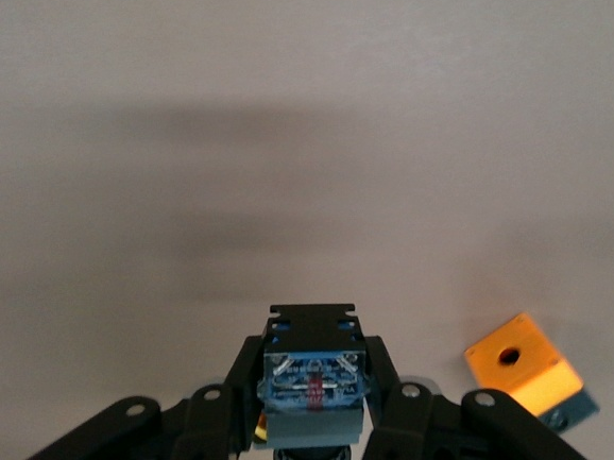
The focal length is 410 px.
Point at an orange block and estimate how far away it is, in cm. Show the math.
Location: (523, 369)
Edge pixels: (496, 330), (548, 409)
Apparent span = sqrt((548 - 496)^2 + (409 - 330)^2) = 95 px
Real span: about 7.9 cm
Distance from the camera = focal length * real span / apparent span = 410 * 7.9 / 95 = 34.1 cm
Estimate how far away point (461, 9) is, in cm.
31.8
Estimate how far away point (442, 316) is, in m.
0.398
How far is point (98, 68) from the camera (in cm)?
32.4
